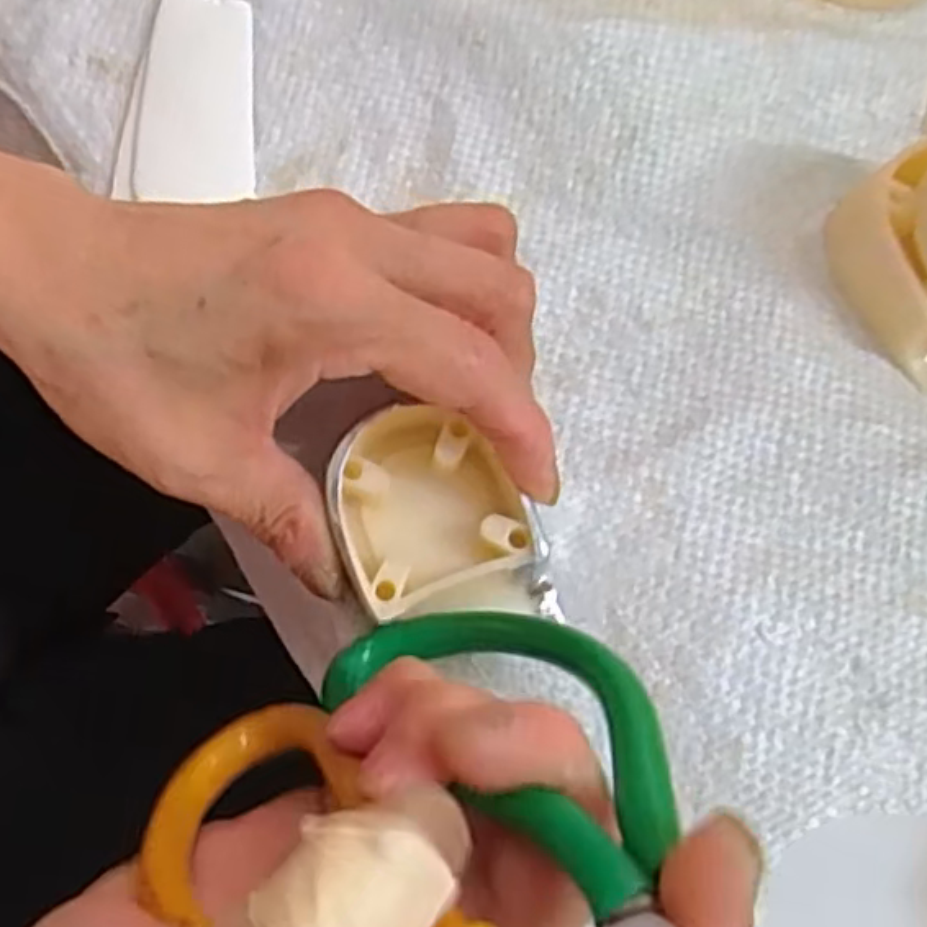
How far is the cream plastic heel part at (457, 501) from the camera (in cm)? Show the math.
Edge pixels: (329, 518), (539, 518)
Real size ≈ 5.1 cm
Apparent size = 539 - 329 = 210 px
Focal length ≈ 920 px
Distance = focal length · real size / apparent size = 920 · 5.1 / 210 = 22.3 cm
